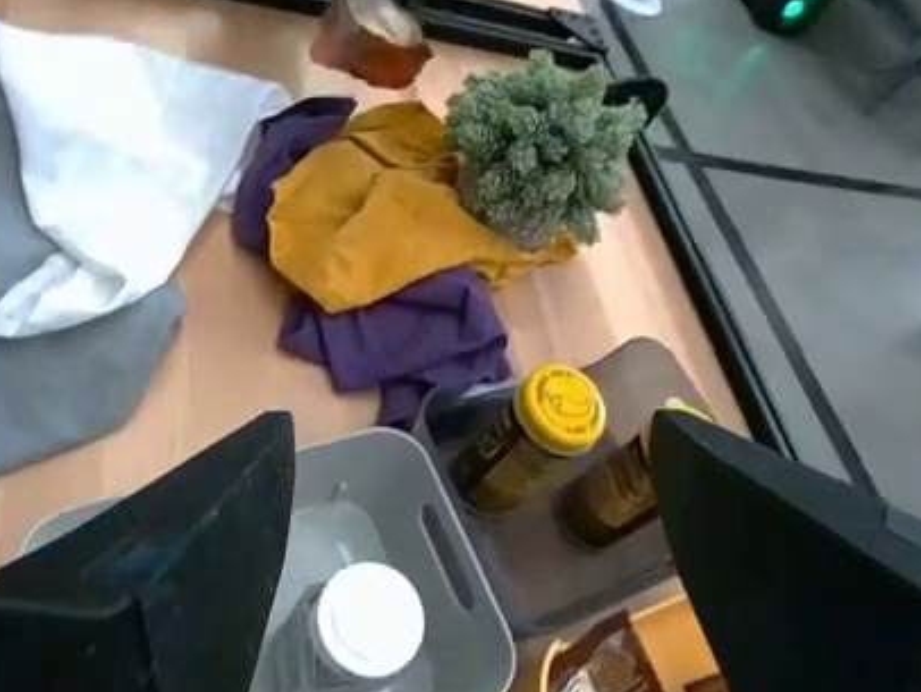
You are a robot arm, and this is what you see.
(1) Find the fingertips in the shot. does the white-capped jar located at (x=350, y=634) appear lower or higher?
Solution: lower
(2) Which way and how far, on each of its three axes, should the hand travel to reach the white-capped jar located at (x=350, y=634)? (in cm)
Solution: left 2.9 cm, down 16.3 cm and forward 13.4 cm
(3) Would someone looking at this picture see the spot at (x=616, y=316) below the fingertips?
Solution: no
